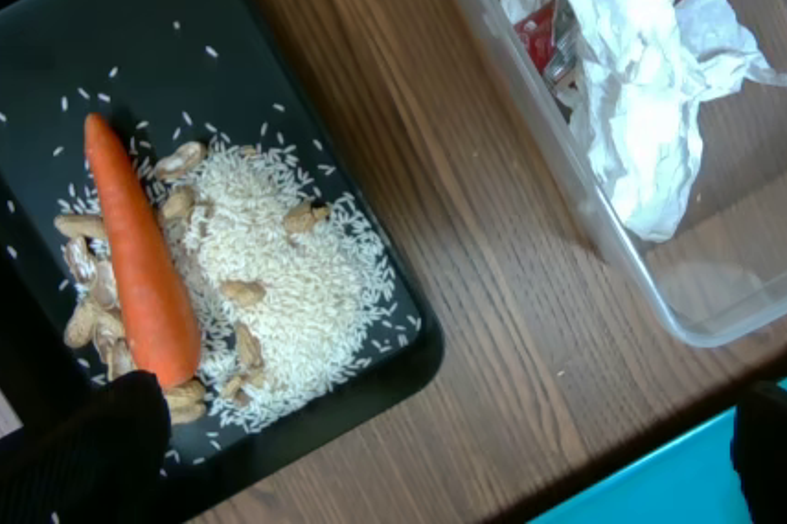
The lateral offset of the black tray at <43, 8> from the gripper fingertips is 20.3 centimeters left.
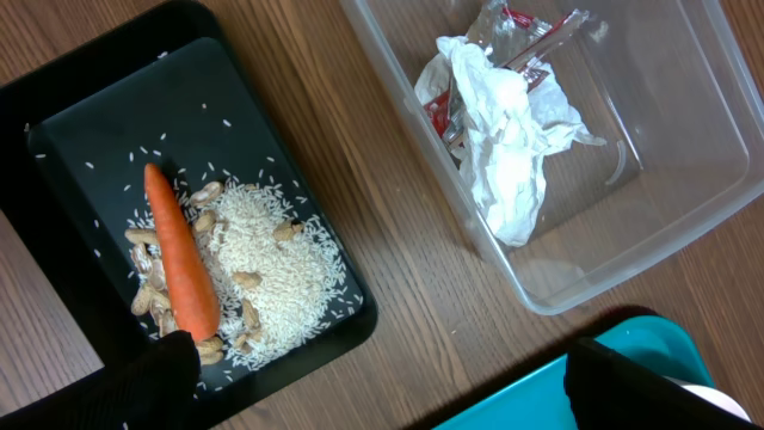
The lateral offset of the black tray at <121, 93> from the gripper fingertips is 20.0 centimeters left.
